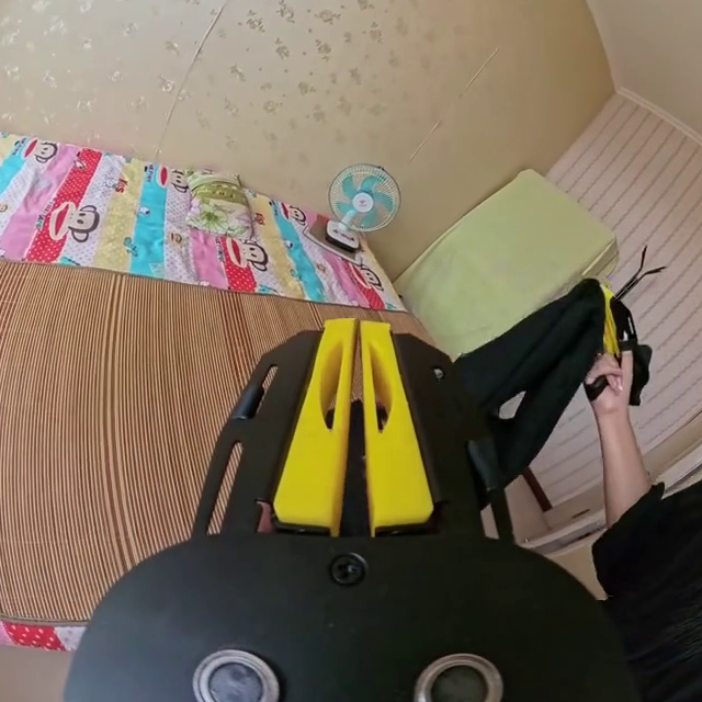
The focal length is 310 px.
Operator: Find how much deeper the surface at (430, 200) is than the surface at (280, 134) in this image.
Robot: about 2.1 feet
Operator: Compared with the surface at (502, 215), is the surface at (432, 251) farther from the camera? Write 1 for yes and 0 for no.
Robot: 1
Operator: Distance from camera to the surface at (132, 373): does it exceed 0.7 feet? Write 1 for yes and 0 for no.
Robot: 1
